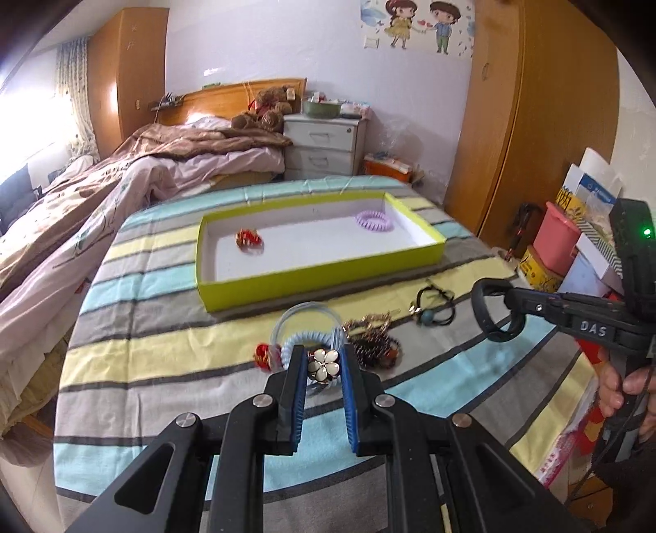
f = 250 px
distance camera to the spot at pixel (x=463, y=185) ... 1144 millimetres
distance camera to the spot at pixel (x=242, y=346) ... 197 millimetres
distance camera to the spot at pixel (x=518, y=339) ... 212 millimetres
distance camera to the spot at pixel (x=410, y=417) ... 65 millimetres
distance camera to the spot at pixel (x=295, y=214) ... 348 millimetres
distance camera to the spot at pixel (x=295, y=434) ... 65 millimetres
